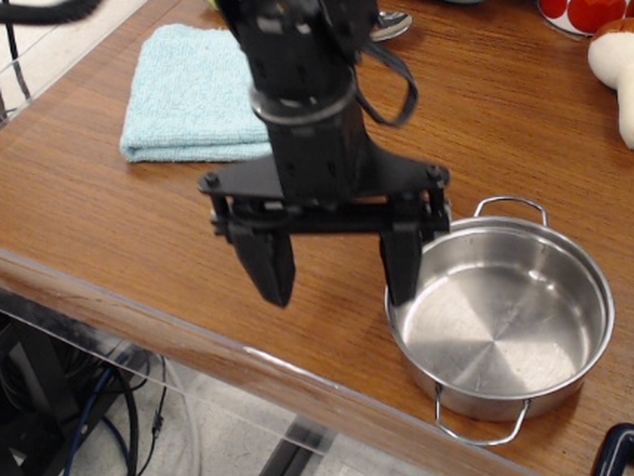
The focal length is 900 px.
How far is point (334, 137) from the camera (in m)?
0.33
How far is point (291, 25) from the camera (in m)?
0.30
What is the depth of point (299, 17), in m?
0.30
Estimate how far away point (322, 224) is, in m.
0.38
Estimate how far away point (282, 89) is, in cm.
32.2
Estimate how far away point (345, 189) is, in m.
0.35
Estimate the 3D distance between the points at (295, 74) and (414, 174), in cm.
6.9
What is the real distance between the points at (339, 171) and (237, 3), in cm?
7.3
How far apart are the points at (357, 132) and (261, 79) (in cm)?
5.7
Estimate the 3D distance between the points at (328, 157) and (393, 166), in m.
0.03
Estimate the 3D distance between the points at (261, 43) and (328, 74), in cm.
2.6
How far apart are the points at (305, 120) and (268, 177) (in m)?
0.06
